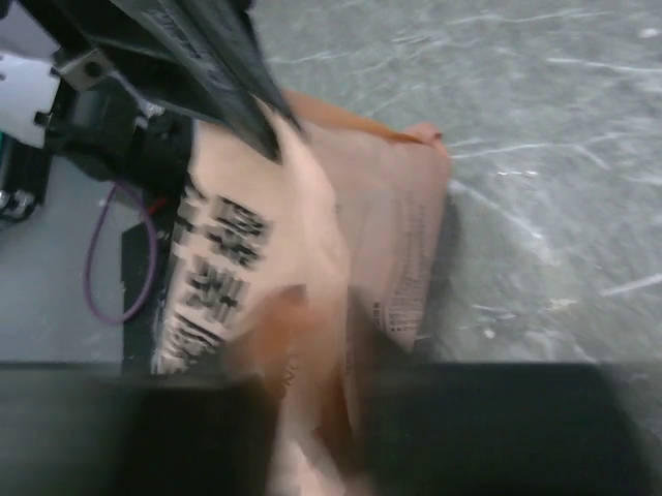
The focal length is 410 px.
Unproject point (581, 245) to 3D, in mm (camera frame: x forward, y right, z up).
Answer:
(284, 171, 0)

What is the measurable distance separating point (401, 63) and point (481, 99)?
0.307ft

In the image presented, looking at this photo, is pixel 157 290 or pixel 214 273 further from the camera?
pixel 157 290

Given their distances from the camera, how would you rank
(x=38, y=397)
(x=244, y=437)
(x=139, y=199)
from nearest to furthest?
(x=38, y=397), (x=244, y=437), (x=139, y=199)

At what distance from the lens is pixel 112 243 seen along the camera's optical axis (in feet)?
1.651

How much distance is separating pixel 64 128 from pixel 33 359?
327mm

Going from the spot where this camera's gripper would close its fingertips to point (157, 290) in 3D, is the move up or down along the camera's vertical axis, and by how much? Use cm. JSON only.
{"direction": "down", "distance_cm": 3.1}

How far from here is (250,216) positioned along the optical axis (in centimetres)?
14.1

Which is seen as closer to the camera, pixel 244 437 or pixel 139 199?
pixel 244 437

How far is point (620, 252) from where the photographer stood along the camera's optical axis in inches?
10.71

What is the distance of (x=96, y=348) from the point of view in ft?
1.515

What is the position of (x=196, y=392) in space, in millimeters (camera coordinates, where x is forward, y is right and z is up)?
(61, -22, -22)

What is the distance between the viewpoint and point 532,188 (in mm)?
309

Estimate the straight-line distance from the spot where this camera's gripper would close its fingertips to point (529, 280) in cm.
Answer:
20.1

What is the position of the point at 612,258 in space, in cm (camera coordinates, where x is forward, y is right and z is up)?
(27.3, 18.6, -0.9)

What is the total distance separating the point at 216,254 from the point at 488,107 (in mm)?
285

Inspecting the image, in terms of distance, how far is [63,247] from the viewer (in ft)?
1.792

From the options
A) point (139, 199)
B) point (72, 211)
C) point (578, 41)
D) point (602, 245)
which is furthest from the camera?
point (72, 211)

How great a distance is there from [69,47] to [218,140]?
0.066m

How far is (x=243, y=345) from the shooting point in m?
0.092

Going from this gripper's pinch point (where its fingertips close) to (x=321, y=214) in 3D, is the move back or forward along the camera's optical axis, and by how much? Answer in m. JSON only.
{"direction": "back", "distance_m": 0.040}

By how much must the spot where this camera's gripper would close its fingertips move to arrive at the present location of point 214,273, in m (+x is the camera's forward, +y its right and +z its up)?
(0.003, -0.041, 0.008)

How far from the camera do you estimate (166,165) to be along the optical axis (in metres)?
0.453

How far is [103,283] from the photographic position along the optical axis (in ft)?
1.602

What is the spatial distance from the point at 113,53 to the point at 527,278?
27.8cm

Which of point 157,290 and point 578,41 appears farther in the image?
point 157,290

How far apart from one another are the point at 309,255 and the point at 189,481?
61 mm
